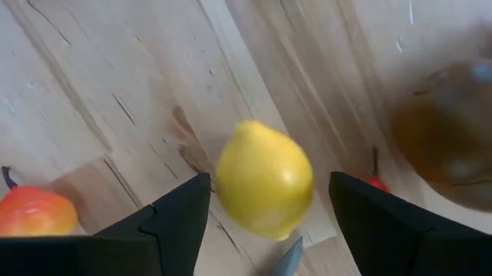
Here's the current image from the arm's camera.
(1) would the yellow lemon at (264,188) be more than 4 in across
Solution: No.
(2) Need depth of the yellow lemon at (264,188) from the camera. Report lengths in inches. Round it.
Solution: About 4 in.
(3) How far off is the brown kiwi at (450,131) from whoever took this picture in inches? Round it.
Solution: Looks like 4 in.
